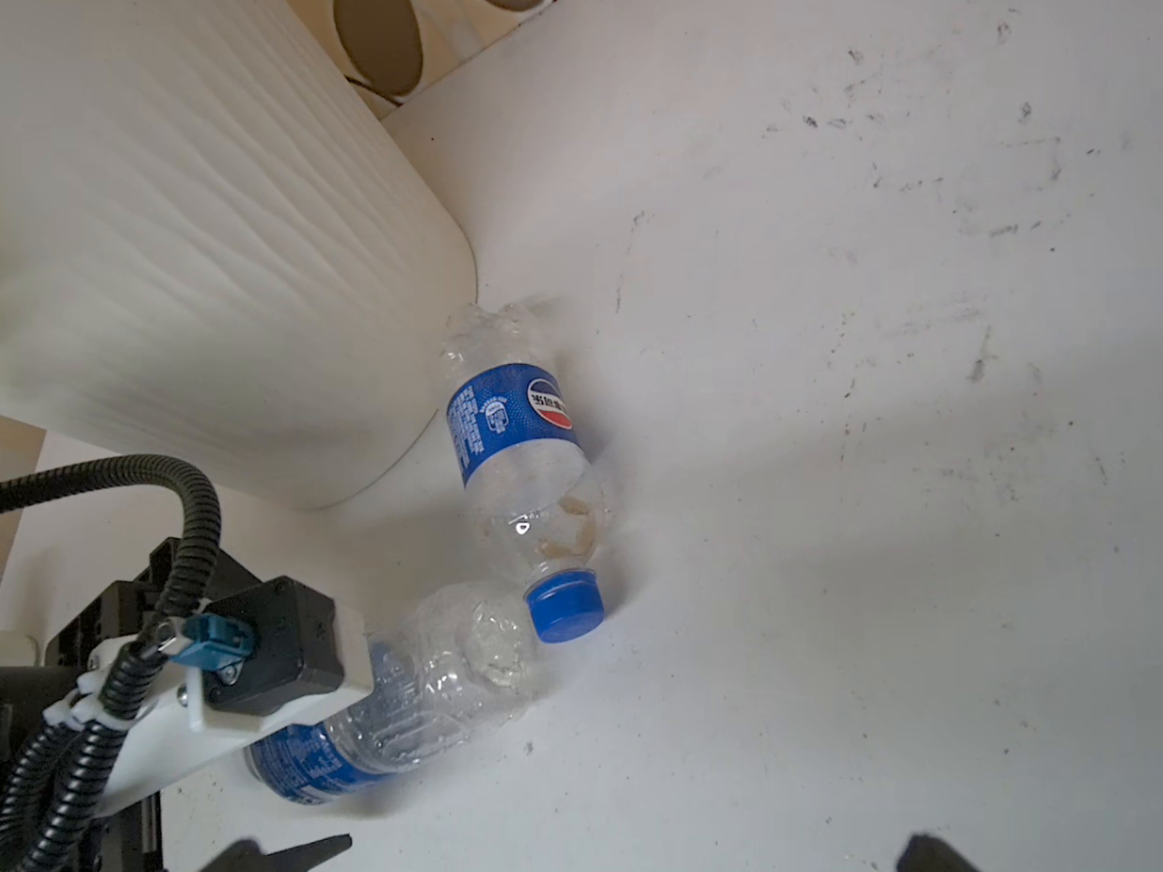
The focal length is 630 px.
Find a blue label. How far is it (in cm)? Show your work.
Pixel: (510, 407)
Opposite edges: (451, 436), (560, 395)
Size in the image = sqrt((560 - 451)**2 + (436 - 395)**2) = 116 px
Actual size ~ 5.2 cm
Depth = focal length * actual size / size in the image = 630 * 5.2 / 116 = 28.2 cm
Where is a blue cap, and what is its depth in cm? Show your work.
Pixel: (566, 599)
Opposite edges: (531, 617), (600, 595)
Size in the image = sqrt((600 - 531)**2 + (617 - 595)**2) = 72 px
Actual size ~ 3.0 cm
Depth = focal length * actual size / size in the image = 630 * 3.0 / 72 = 26.2 cm
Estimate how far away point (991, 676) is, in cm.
21.1
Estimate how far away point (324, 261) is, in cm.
29.8
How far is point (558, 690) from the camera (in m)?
0.285
